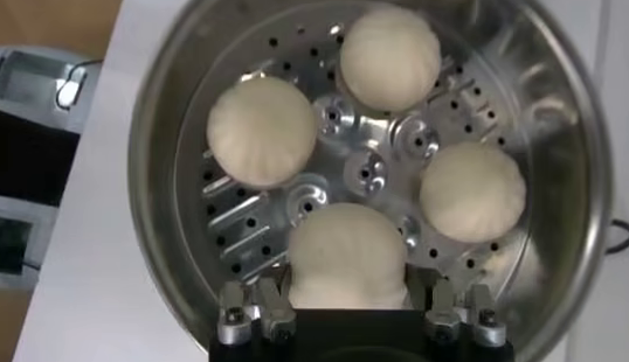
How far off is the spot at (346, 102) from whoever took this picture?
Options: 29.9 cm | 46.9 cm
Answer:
29.9 cm
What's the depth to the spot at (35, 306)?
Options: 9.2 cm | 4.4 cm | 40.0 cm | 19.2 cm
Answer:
40.0 cm
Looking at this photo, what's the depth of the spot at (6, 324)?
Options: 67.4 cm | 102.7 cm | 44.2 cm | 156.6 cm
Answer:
102.7 cm
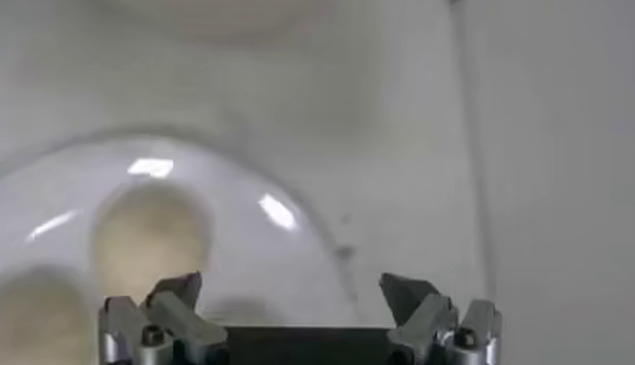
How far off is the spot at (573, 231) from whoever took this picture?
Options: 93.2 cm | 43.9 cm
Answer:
43.9 cm
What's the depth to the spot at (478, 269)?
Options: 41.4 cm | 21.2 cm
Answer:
41.4 cm
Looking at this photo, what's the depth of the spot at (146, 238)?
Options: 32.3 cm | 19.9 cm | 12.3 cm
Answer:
32.3 cm
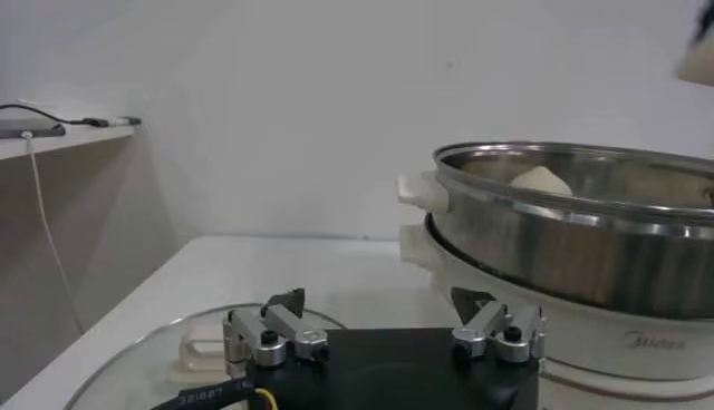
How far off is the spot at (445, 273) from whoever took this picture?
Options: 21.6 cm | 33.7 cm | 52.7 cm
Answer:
33.7 cm
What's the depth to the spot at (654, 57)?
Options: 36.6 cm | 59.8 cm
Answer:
59.8 cm
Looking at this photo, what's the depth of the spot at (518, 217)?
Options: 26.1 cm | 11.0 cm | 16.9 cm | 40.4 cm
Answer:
26.1 cm
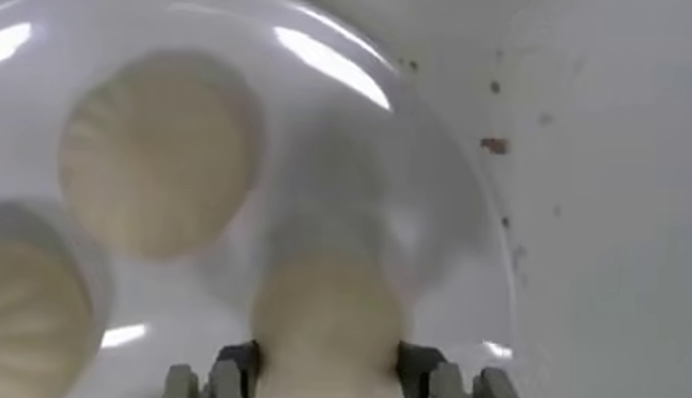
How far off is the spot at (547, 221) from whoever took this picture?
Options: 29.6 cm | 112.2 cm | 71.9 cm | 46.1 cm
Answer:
29.6 cm
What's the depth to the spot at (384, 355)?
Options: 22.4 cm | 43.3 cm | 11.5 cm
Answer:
22.4 cm
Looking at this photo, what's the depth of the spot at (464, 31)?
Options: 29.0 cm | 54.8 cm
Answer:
29.0 cm
